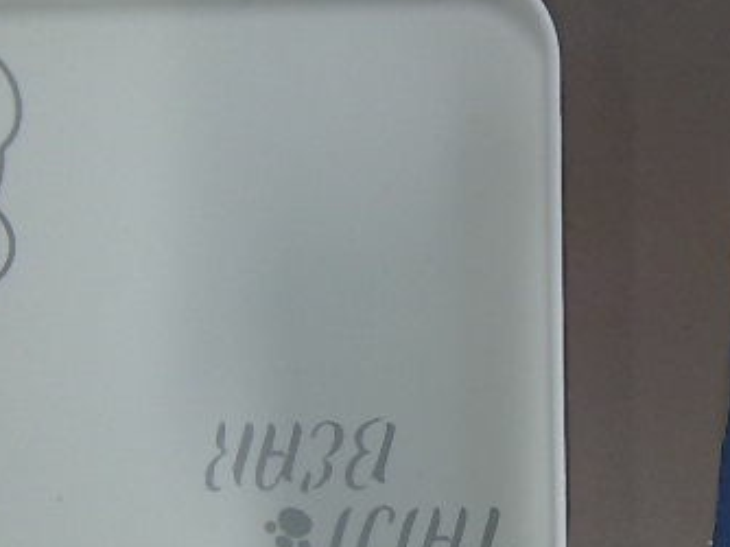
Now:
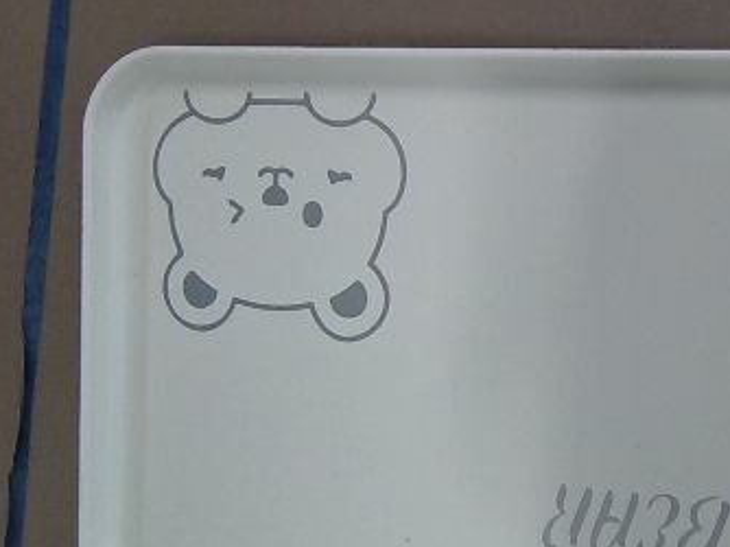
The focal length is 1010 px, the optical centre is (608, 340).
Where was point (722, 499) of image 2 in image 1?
[386, 421]
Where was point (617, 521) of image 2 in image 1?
[281, 455]
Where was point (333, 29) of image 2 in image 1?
out of view
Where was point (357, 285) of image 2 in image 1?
out of view
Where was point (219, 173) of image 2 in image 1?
out of view
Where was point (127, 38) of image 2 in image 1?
out of view
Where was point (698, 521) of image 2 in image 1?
[363, 446]
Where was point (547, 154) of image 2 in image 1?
[171, 75]
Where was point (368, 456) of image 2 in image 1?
[7, 413]
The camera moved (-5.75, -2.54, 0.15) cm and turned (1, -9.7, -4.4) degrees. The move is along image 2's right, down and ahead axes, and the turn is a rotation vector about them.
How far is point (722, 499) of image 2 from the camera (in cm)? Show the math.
Match in image 1: (386, 421)
Lens distortion: small
Without the rotation = (386, 421) rotated by (-1, 9.7, 4.4) degrees = (554, 426)
Parallax in x = 554 - 722 = -168 px
Pixels from centre = 554 - 608 = -54 px
Depth = (focal length × move right - pixels from centre × move ahead) / parallax = (1010 × (-5.75) - (-54) × 0.15) / (-168) = (-5807.5 - (-8.1)) / (-168) = -5799.4 / (-168) = 34.5 cm
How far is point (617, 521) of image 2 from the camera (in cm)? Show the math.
Match in image 1: (281, 455)
Lens distortion: small
Without the rotation = (281, 455) rotated by (-1, 9.7, 4.4) degrees = (453, 450)
Parallax in x = 453 - 617 = -164 px
Pixels from centre = 453 - 608 = -155 px
Depth = (focal length × move right - pixels from centre × move ahead) / parallax = (1010 × (-5.75) - (-155) × 0.15) / (-164) = (-5807.5 - (-23.25)) / (-164) = -5784.25 / (-164) = 35.3 cm
